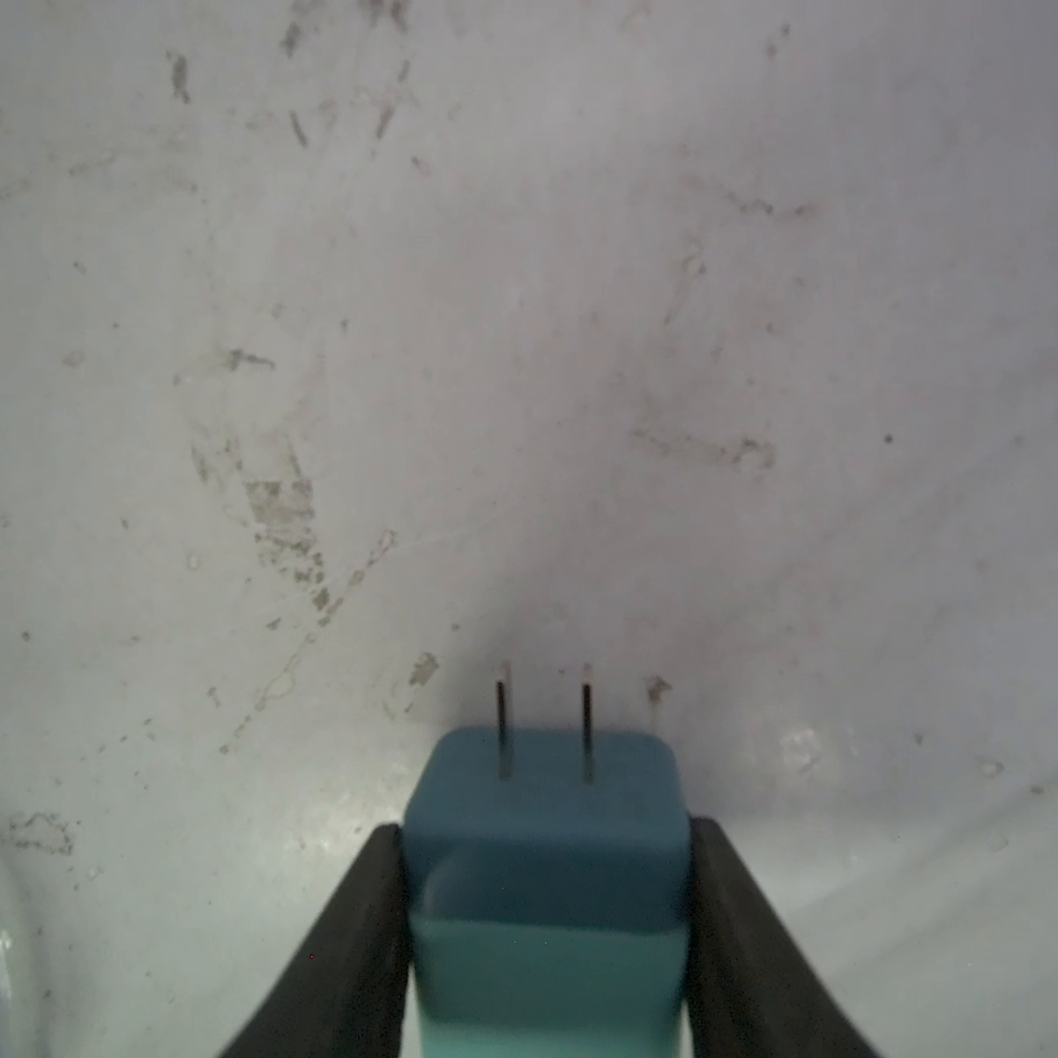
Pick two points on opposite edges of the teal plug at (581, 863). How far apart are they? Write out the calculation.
True span ≈ 3.9 cm
Edges: (405, 863), (689, 863)
Apparent span = 689 - 405 = 284 px
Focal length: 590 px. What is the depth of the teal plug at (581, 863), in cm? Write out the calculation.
Distance = focal length · true span / apparent span = 590 · 3.9 / 284 = 8.1 cm
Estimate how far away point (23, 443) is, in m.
0.110
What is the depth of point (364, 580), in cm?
10.6
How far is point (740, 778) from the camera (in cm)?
10.2
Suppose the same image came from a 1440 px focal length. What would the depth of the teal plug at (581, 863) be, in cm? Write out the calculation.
Distance = focal length · true span / apparent span = 1440 · 3.9 / 284 = 19.8 cm
